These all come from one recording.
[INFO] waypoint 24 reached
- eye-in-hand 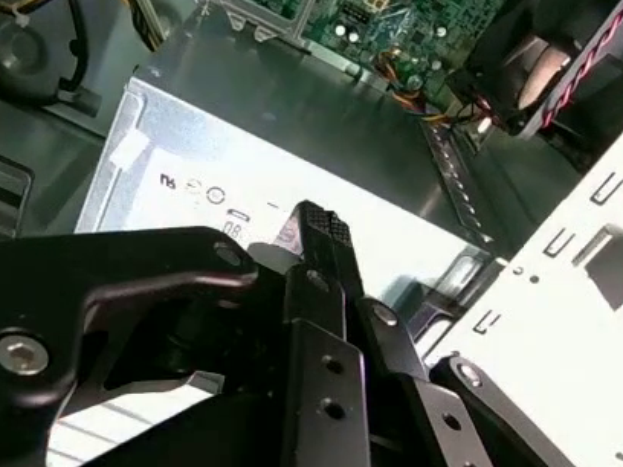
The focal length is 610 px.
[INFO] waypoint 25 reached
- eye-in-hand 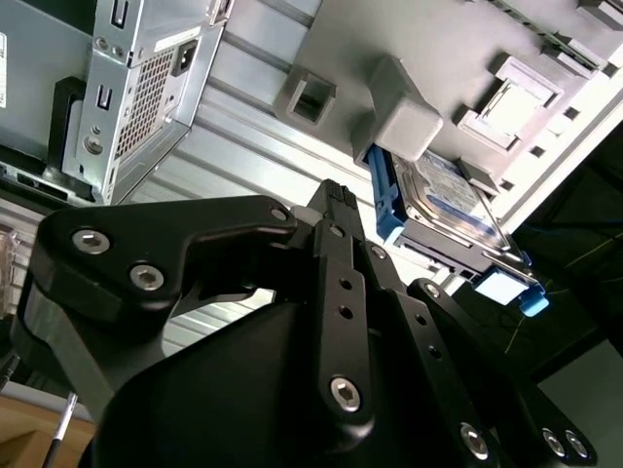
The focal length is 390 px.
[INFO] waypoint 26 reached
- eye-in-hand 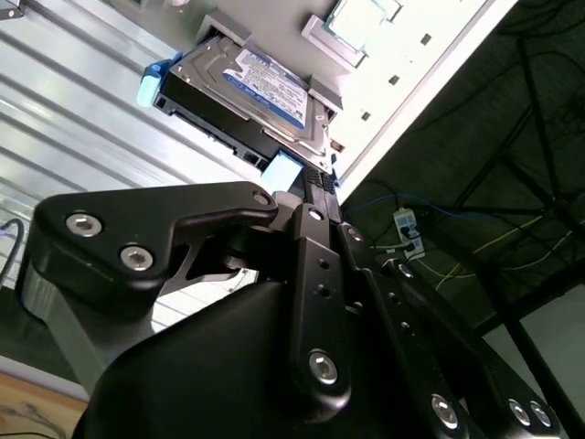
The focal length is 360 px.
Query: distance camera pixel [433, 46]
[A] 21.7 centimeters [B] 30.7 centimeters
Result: [B]
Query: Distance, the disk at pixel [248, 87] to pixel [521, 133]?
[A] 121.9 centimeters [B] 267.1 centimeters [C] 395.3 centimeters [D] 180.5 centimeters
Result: [A]
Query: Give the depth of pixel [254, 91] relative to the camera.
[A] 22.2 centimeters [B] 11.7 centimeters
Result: [A]
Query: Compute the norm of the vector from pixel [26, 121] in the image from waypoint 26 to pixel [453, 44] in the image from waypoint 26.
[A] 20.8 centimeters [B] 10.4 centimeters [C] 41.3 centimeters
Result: [C]
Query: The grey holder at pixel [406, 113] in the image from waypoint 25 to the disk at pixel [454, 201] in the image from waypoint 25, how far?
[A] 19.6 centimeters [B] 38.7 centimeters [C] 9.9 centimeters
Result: [C]
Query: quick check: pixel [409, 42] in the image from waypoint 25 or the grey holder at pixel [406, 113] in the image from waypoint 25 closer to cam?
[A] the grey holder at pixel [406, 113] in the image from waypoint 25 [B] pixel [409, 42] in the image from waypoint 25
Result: [A]
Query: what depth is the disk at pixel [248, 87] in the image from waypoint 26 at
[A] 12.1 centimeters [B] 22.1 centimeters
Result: [B]
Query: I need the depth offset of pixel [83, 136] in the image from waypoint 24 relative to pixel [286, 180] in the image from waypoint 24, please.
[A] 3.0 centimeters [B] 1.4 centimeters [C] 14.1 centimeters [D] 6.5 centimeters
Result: [C]
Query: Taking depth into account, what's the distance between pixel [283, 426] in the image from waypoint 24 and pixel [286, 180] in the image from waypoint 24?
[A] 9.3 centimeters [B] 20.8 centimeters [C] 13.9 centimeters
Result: [C]
